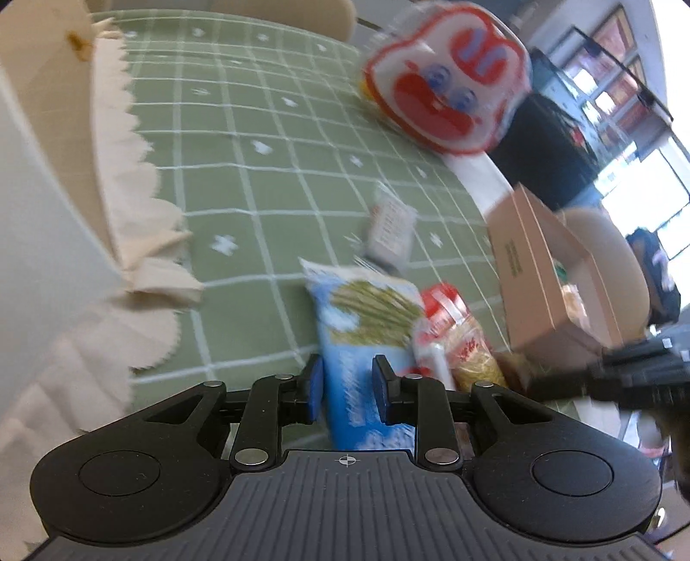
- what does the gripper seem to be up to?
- reaching to pick up a packaged item
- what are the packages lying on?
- a table with a patterned cloth
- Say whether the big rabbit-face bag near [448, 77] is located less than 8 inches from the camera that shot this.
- no
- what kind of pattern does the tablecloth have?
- it has a grid of pale lines with small star or flower shapes on green.
